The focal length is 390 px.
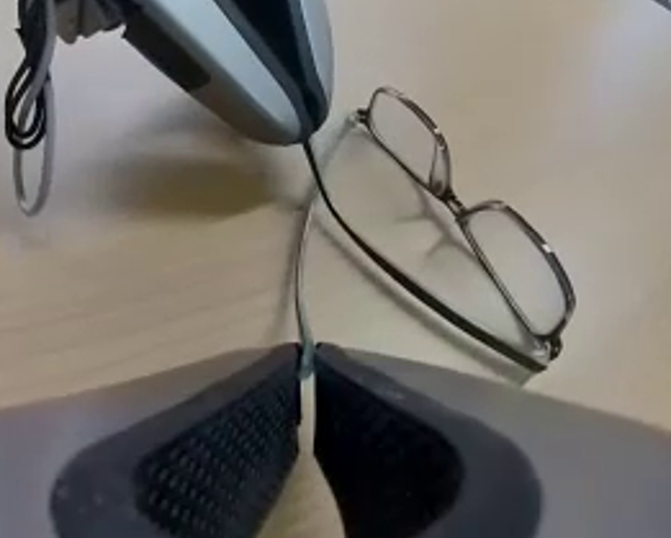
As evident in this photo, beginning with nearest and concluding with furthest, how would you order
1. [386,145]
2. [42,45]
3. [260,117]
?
1. [42,45]
2. [260,117]
3. [386,145]

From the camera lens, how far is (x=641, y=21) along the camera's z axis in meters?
0.350

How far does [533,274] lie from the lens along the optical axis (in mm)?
173

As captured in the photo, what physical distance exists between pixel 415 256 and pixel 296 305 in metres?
0.056

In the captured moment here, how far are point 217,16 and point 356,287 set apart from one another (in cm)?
11.9

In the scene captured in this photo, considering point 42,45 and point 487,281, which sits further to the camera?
point 487,281

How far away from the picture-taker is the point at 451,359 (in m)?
0.153

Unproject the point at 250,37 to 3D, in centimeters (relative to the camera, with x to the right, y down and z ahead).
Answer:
(-3.2, -8.5, 12.5)

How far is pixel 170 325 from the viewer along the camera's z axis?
5.81 inches

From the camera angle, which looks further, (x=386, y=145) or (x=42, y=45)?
(x=386, y=145)

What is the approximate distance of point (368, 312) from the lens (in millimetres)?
160

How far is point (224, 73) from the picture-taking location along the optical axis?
0.122 metres

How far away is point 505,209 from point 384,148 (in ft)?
0.233

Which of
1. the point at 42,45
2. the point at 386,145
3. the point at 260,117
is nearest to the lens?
the point at 42,45

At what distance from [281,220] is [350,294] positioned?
4.6 cm

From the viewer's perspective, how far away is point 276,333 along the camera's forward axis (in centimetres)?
15.3

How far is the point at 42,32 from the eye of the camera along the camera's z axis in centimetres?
9.0

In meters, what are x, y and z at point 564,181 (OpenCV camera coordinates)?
(0.131, -0.044, 0.202)

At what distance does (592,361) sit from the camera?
0.155m

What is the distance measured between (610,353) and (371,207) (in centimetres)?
12.6

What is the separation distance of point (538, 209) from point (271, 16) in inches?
6.38

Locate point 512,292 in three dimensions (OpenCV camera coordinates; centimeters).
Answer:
(7.7, 1.2, 16.8)
